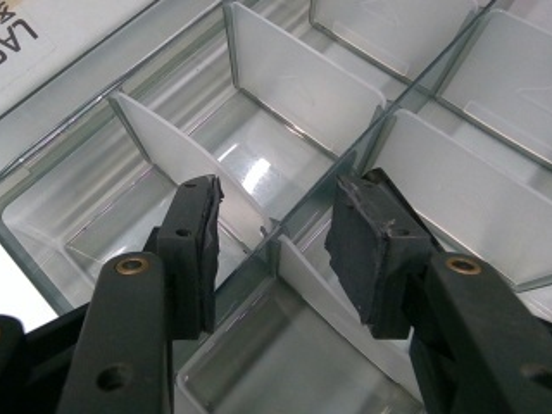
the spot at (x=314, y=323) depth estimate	12.1 centimeters
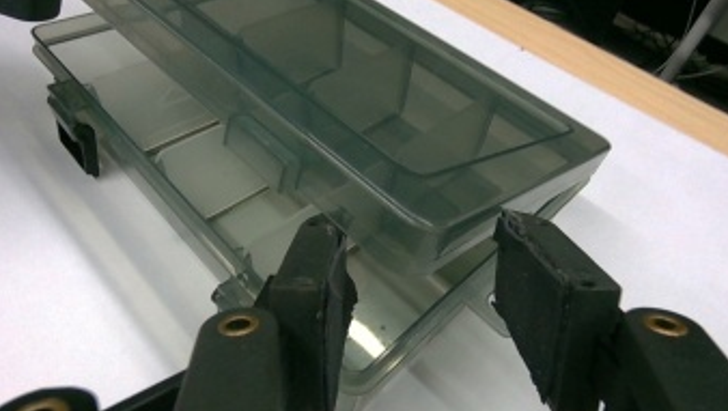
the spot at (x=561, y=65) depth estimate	34.9 centimeters
